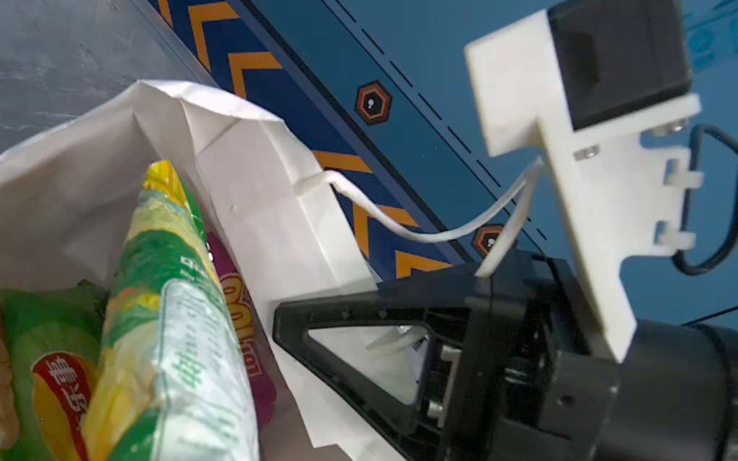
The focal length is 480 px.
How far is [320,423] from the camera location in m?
0.203

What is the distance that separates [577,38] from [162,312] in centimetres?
12.4

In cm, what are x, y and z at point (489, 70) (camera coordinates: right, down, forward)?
(3.0, -4.0, 15.5)

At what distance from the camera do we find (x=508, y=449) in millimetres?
143

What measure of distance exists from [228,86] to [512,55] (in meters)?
0.596

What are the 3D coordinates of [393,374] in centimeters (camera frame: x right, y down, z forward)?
(0.8, 5.3, 19.4)

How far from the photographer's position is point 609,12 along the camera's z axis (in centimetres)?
14.9

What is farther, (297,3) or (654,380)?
(297,3)

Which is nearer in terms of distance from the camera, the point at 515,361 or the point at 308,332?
the point at 515,361

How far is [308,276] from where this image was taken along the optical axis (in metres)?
0.195

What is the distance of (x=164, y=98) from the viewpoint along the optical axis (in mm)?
186

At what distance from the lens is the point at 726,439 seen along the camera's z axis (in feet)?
0.518

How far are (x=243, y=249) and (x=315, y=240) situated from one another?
3.2 centimetres

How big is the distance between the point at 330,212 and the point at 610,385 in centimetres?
10.0

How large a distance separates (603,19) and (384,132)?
0.459 metres

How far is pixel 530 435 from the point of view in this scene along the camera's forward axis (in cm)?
14.0

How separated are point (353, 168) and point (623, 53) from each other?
0.500 m

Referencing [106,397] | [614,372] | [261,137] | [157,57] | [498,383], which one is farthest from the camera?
[157,57]

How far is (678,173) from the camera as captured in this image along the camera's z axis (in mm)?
167

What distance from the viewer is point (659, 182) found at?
167 millimetres

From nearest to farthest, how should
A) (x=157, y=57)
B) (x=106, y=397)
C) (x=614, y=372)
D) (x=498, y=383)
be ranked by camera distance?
(x=106, y=397) → (x=614, y=372) → (x=498, y=383) → (x=157, y=57)

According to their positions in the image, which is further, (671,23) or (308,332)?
(308,332)

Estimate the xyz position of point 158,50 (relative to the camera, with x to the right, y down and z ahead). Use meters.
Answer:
(-0.261, -0.210, 0.583)
